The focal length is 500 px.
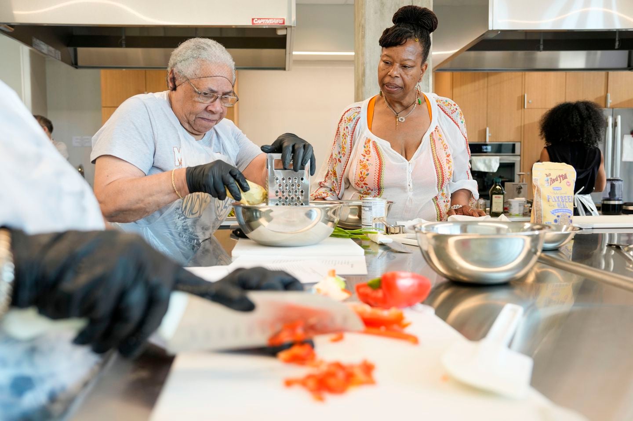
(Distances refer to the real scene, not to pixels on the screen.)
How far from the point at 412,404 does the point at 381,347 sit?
135 mm

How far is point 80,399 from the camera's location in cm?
46

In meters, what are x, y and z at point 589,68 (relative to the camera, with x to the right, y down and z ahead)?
(1.96, -1.02, 3.58)

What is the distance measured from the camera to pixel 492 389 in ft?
1.49

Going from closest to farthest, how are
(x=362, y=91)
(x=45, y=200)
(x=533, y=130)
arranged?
(x=45, y=200) → (x=362, y=91) → (x=533, y=130)

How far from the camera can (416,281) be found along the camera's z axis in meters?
0.74

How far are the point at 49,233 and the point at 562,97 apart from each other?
617 centimetres

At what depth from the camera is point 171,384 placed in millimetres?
475

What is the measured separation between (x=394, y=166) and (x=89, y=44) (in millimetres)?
2016

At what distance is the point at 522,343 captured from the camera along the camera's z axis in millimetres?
633

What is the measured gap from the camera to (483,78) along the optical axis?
5660mm

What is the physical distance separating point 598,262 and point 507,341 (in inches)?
30.3

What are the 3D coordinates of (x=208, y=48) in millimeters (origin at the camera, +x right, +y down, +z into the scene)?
(-352, -529, 1625)

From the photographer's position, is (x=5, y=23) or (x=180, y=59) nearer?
(x=180, y=59)

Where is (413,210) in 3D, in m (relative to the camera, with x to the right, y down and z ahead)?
(0.43, 0.00, 2.19)

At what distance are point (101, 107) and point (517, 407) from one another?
676cm

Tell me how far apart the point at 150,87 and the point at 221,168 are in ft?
14.9

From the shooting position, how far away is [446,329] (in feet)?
2.14

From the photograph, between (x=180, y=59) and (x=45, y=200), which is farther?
(x=180, y=59)

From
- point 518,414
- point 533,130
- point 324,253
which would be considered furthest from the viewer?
point 533,130

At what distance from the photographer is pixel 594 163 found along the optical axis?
4.16m

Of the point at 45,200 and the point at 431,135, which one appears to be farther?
the point at 431,135

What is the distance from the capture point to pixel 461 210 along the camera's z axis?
1.95 metres
